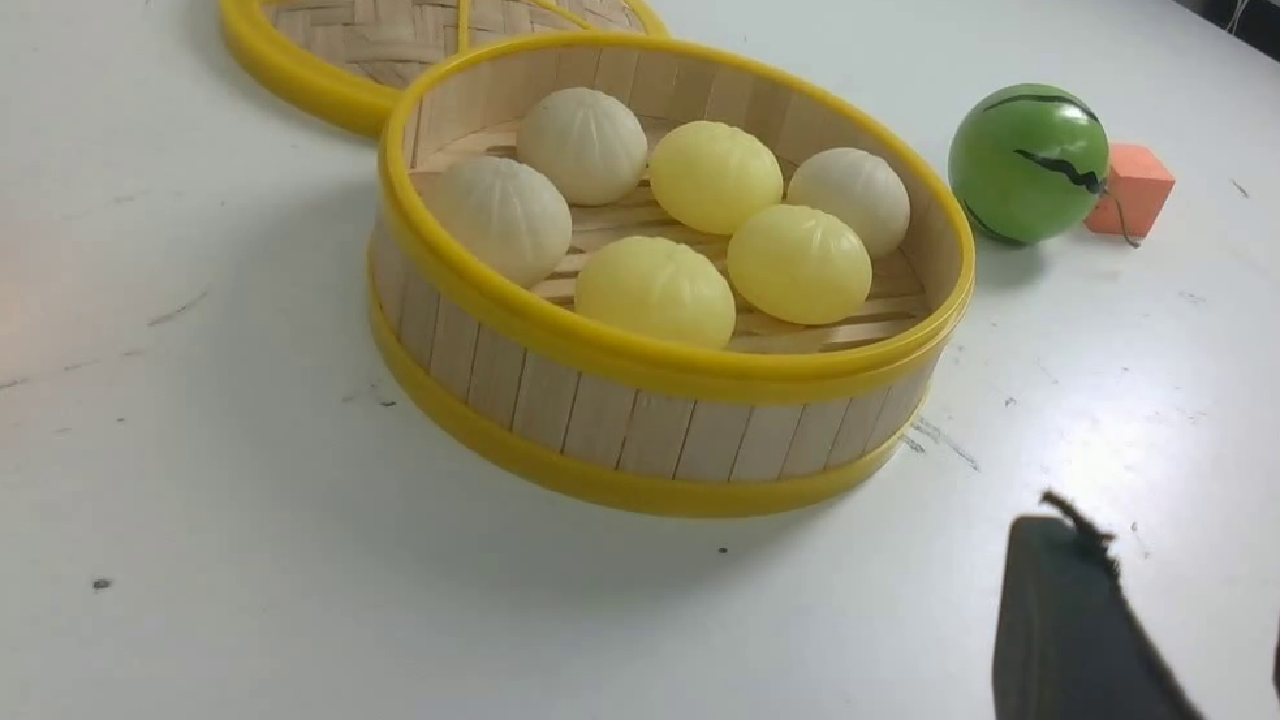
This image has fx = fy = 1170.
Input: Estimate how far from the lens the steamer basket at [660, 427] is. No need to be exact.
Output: 36 cm
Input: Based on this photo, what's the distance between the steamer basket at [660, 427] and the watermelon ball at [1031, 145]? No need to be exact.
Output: 26 cm
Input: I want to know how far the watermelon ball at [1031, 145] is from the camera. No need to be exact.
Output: 54 cm
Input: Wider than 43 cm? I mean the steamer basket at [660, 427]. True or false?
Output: false
